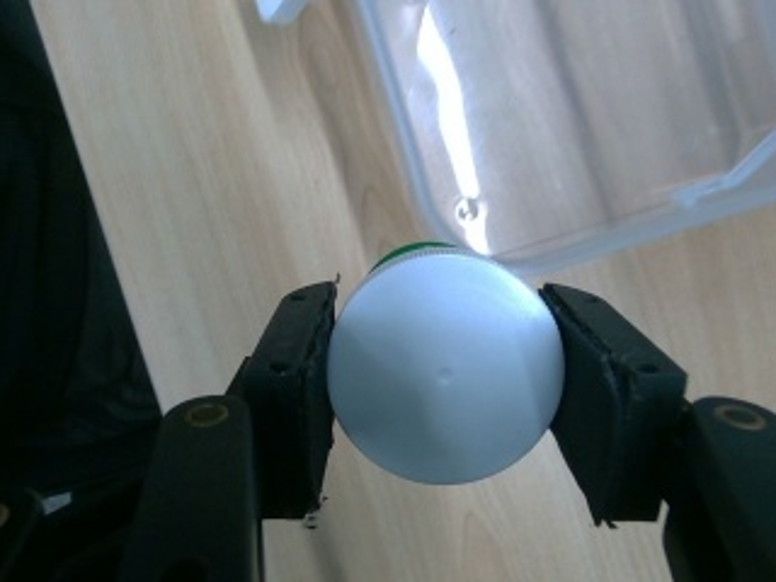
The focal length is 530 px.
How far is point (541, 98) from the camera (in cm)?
27.0
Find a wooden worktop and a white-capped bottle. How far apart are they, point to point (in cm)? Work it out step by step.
Wooden worktop: pixel (231, 158), depth ≈ 26.8 cm
White-capped bottle: pixel (442, 364), depth ≈ 8.4 cm
Gap in the image plane ≈ 11.9 cm
Depth gap = 26.8 − 8.4 = 18.4 cm
Straight-line distance = √(gap in the image plane² + depth gap²) = √(11.9² + 18.4²) = 21.9 cm
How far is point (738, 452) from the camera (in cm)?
6.0
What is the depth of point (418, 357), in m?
0.084
